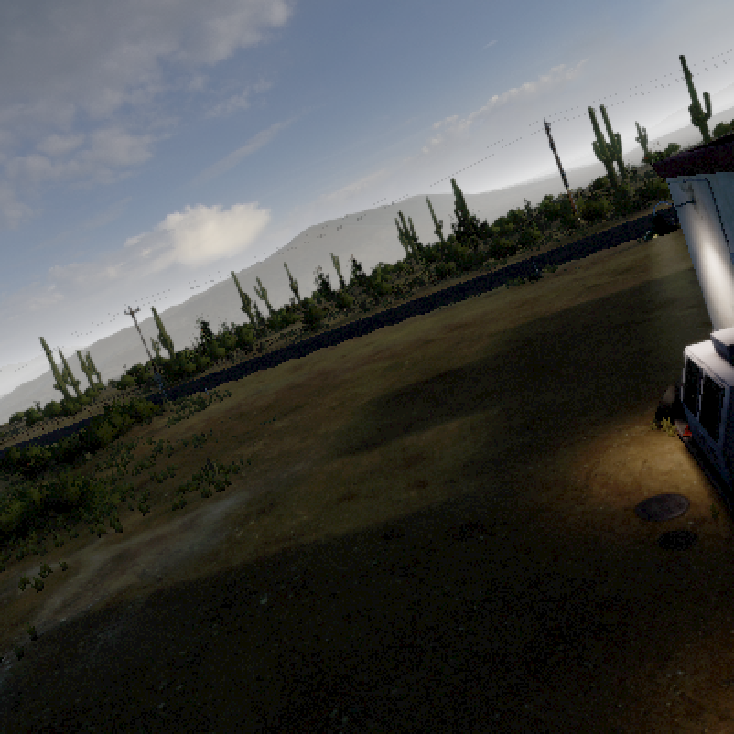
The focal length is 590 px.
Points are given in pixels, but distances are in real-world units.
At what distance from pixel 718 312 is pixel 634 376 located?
460 cm

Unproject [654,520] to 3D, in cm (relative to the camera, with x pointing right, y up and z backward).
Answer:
(383, -206, -844)

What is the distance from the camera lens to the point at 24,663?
465 inches

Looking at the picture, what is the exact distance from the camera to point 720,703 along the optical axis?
219 inches

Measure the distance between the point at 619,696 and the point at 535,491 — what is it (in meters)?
4.67

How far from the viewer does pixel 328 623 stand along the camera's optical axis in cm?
912

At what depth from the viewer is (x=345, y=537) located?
38.7 feet

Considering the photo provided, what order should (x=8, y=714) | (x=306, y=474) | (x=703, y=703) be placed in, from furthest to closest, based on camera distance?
(x=306, y=474) > (x=8, y=714) > (x=703, y=703)

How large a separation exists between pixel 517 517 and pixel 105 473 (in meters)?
23.1

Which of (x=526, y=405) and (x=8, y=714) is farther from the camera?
(x=526, y=405)

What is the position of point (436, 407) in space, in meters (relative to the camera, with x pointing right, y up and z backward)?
(1.95, -1.16, -17.59)

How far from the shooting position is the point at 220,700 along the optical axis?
8307 mm

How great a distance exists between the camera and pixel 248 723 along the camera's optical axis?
25.1 ft

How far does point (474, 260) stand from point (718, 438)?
3905cm

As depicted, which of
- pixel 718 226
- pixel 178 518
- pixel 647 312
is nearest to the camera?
pixel 718 226

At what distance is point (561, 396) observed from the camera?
571 inches

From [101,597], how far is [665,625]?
12.1m

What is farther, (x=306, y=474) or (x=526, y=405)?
(x=306, y=474)

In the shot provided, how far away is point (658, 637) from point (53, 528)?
2121cm

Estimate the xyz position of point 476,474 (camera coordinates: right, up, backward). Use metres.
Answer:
(2.14, -2.16, -12.21)

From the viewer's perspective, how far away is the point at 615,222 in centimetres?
4096

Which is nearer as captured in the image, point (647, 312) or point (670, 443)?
point (670, 443)

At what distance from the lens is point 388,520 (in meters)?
11.8
